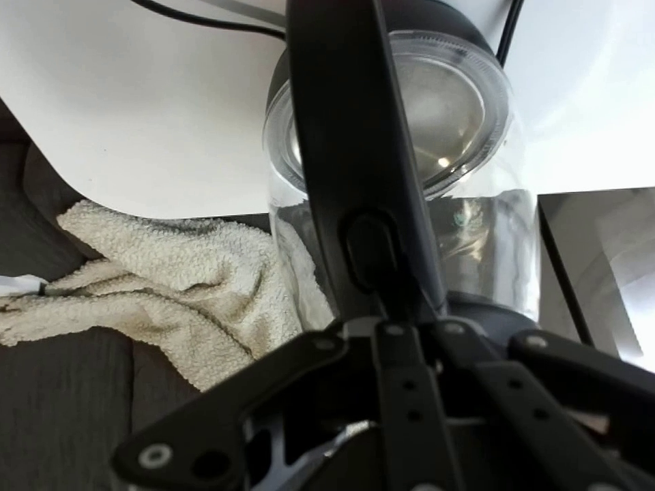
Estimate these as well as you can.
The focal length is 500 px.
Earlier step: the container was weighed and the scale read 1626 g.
How far off is pixel (17, 133) from the oval black button located at (372, 251)? I need it in cm. Answer: 103.9 centimetres
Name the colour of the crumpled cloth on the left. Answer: Cream or off-white
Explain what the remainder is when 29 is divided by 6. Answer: The remainder is 5, because 6 times 4 is 24 and 29 minus 24 is 5.
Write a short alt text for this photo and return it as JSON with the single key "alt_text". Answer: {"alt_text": "A black gripper in front of a clear container with a black handle, beside a crumpled cream cloth and a white surface."}
In this photo, does the oval black button located at (372, 251) lie less than 8.1 centimetres from the point the shot was taken from? Answer: Nope
Which is closer to where the photo was taken from, pixel (17, 133) or pixel (308, 61)? Answer: Pixel (308, 61)
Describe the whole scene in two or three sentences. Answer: A black mechanical gripper reaches in from the bottom of the view towards a clear container with a long black handle. A white surface with dark cables lies behind it, and a crumpled cream cloth rests on a dark surface to the left.
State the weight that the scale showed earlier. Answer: 1626 g
